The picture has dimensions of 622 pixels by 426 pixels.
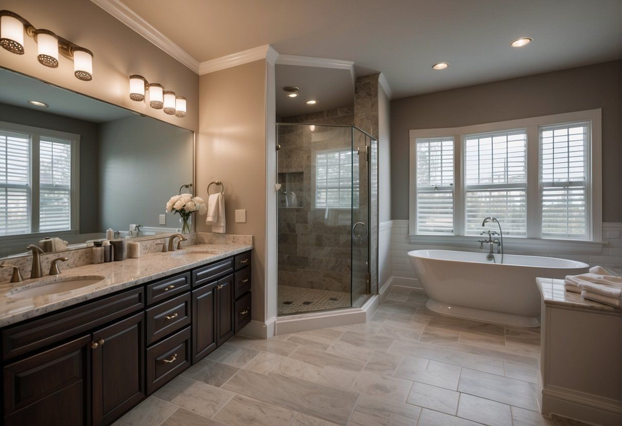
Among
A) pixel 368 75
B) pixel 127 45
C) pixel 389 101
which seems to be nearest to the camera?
pixel 127 45

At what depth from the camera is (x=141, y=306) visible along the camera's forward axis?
1644 millimetres

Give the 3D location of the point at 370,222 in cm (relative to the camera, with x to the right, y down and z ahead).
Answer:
(73, 12, 354)

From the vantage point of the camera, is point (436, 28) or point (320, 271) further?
point (320, 271)

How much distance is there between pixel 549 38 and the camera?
2.72 m

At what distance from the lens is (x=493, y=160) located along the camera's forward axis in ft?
12.4

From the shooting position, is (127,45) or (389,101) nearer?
(127,45)

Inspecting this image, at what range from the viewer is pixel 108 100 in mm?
2172

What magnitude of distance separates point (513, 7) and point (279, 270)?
3055 mm

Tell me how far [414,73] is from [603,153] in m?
2.25

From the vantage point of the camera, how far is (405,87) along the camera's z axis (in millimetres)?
3859

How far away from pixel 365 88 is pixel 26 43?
3043 millimetres

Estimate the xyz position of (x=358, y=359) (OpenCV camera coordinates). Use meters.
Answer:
(0.39, 1.21, 2.38)

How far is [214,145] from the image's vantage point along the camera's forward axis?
2.95m

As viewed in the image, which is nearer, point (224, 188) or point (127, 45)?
point (127, 45)

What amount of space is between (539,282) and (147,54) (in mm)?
3616

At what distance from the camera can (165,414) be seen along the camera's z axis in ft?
5.78

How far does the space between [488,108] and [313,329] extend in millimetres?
3507

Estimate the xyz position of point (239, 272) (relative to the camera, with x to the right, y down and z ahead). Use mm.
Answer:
(-641, 532, 2605)

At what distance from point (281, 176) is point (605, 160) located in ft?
11.7

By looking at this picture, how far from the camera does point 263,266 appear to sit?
2.76 m

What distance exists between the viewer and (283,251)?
3248mm

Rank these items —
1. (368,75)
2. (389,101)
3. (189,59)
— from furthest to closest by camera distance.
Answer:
(389,101) > (368,75) > (189,59)
